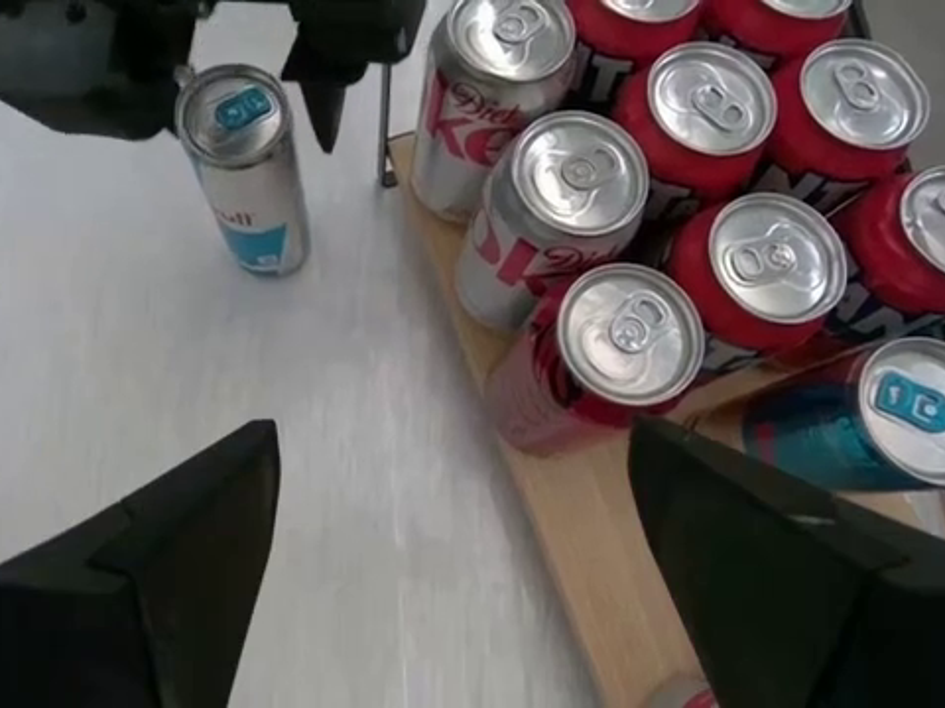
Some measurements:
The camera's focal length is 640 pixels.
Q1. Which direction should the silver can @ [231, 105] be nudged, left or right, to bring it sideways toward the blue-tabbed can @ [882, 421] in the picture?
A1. right

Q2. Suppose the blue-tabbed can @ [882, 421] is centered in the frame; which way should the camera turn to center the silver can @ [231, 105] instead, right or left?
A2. left

